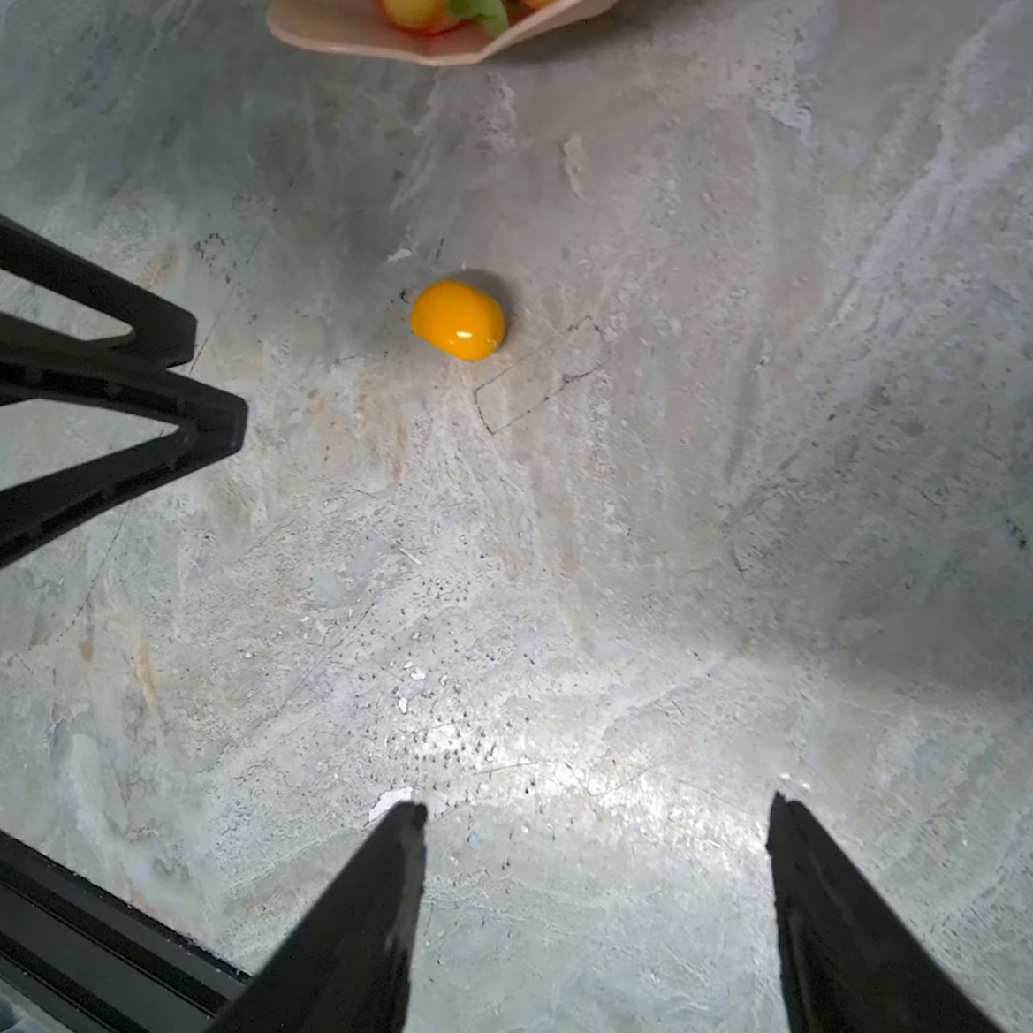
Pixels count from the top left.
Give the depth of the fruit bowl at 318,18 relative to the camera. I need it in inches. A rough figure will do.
8
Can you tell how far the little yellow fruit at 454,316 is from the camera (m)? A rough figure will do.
0.21
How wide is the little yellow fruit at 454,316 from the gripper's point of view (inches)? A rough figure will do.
1
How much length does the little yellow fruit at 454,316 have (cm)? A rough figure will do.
4
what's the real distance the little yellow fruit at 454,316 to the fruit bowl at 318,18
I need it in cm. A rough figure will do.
10
